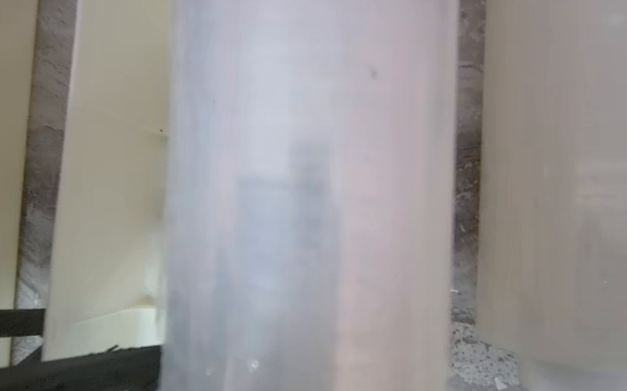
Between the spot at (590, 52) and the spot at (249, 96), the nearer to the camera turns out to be the spot at (249, 96).
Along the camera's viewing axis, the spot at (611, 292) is 12 cm out.
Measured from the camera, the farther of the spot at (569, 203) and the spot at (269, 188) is the spot at (569, 203).
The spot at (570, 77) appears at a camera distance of 13 cm.
